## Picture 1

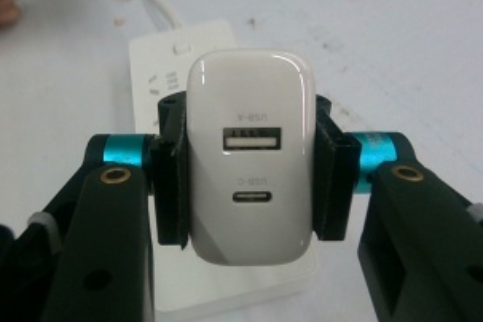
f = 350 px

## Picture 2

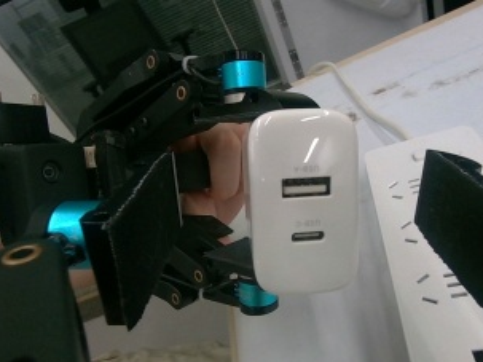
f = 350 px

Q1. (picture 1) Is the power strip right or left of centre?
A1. Left

